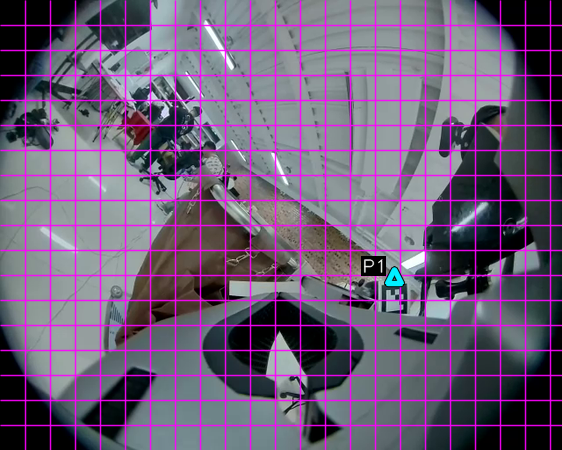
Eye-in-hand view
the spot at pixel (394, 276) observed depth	7.7 ft
